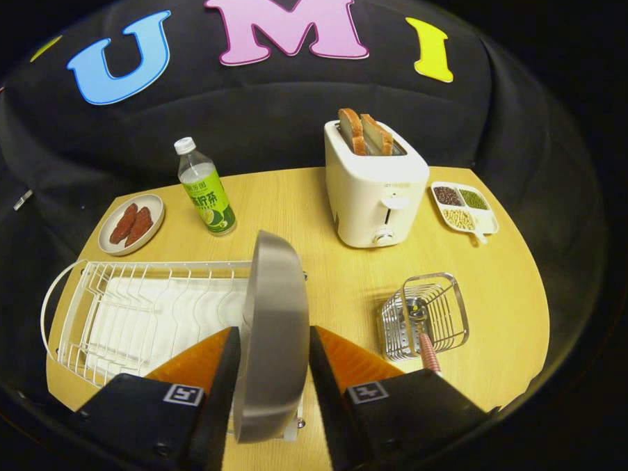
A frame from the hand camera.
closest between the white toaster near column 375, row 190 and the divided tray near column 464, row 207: The white toaster
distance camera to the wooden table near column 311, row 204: 0.458 meters
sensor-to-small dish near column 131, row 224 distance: 0.404 meters
